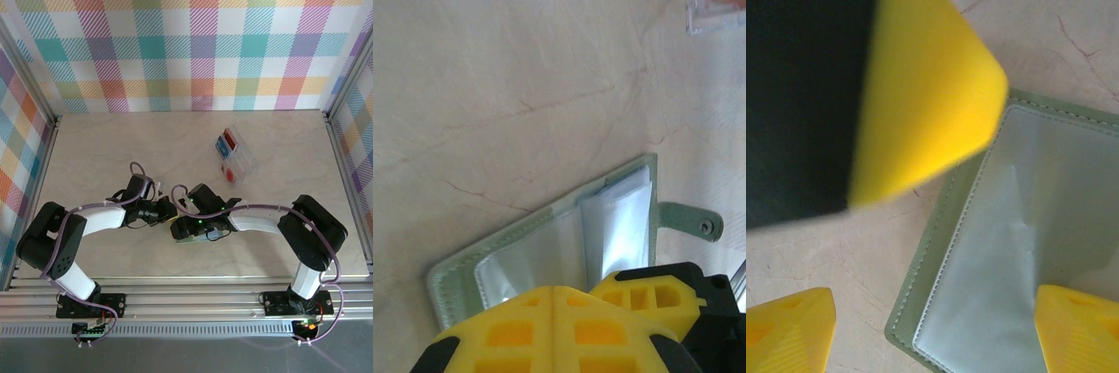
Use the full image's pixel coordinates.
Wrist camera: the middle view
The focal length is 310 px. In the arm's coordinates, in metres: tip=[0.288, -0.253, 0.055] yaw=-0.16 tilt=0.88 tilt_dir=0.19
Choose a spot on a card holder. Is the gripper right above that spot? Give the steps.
Card holder: at (539, 248)
Going straight down, the gripper lands at: (484, 270)
Error right in the image ≈ 0.030 m
Error up in the image ≈ 0.000 m
Image right, in the arm's axes = (cos(yaw), sin(yaw)) = (cos(-0.16), sin(-0.16)) = (0.987, -0.159)
Image up, in the arm's axes = (-sin(yaw), cos(yaw)) = (0.159, 0.987)
Move = error right · image right + error up · image up = 0.030 · (0.987, -0.159) + 0.000 · (0.159, 0.987) = (0.030, -0.005) m
Goal = tip + move = (0.288, -0.253) + (0.030, -0.005) = (0.318, -0.258) m
Length of the move = √(0.030² + (-0.005)²) = 0.030 m
Lined up (within 0.02 m)? 0.030 ≥ 0.02, so no
